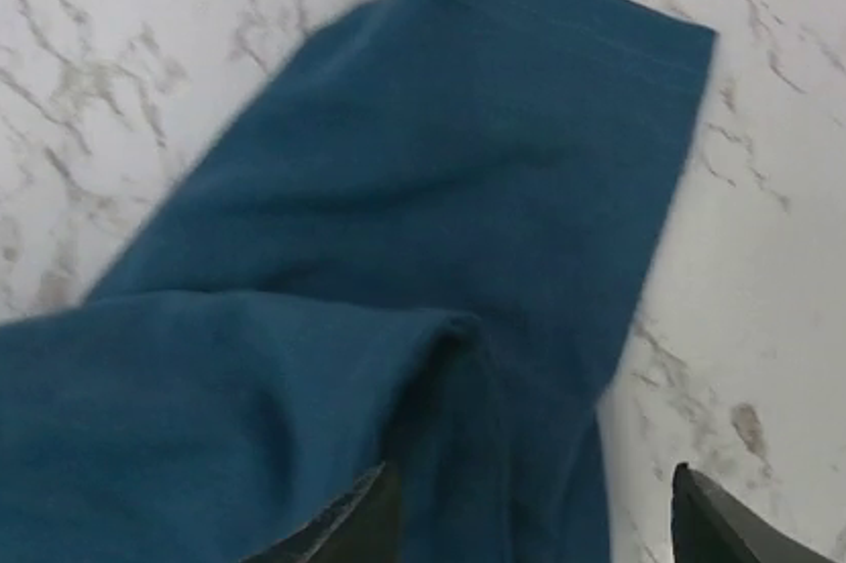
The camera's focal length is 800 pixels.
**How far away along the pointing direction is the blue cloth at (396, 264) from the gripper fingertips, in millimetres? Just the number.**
74

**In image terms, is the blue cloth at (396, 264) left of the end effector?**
Yes.

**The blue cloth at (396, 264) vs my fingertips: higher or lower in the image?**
Higher.

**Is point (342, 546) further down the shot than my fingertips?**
Yes.

